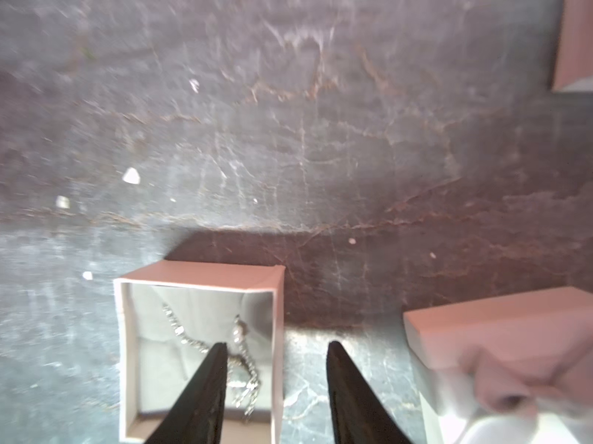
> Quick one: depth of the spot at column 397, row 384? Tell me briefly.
From the lens, the spot at column 397, row 384 is about 13.5 centimetres away.
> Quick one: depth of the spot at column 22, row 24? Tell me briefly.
From the lens, the spot at column 22, row 24 is about 13.0 centimetres away.
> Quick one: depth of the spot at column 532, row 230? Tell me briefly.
From the lens, the spot at column 532, row 230 is about 12.7 centimetres away.
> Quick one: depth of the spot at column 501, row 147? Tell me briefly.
From the lens, the spot at column 501, row 147 is about 12.4 centimetres away.
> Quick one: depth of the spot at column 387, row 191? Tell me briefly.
From the lens, the spot at column 387, row 191 is about 12.8 centimetres away.
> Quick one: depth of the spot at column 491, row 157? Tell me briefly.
From the lens, the spot at column 491, row 157 is about 12.5 centimetres away.
